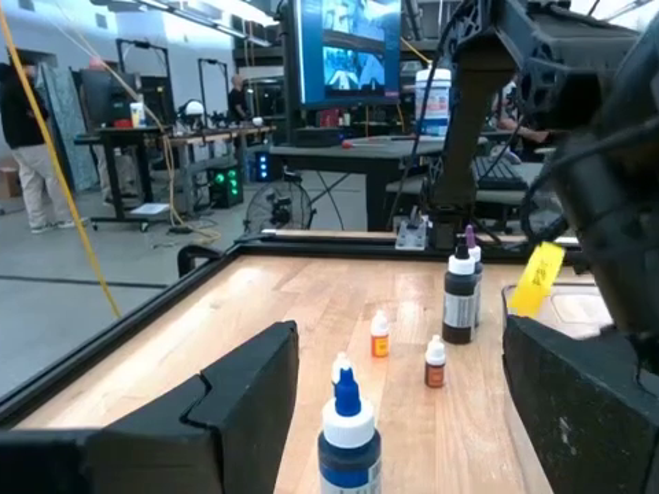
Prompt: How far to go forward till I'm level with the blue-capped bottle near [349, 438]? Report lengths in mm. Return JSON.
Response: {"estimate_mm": 84}

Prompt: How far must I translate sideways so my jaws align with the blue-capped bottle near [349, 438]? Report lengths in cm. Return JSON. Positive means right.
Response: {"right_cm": -1.4}

